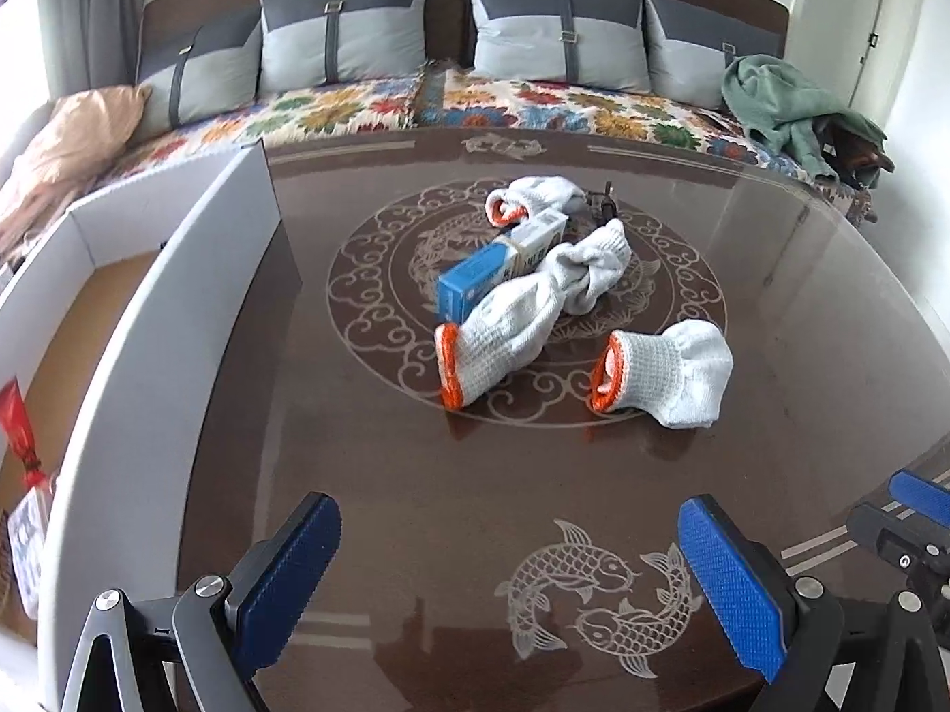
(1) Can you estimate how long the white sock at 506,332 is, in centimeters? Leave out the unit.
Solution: 9
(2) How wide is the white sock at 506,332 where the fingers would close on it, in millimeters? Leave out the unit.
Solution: 49
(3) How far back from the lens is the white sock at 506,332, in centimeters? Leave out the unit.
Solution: 25
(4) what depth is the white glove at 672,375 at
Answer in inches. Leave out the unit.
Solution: 10
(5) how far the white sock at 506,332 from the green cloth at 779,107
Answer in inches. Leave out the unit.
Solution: 52
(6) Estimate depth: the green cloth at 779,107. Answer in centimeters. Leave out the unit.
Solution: 88
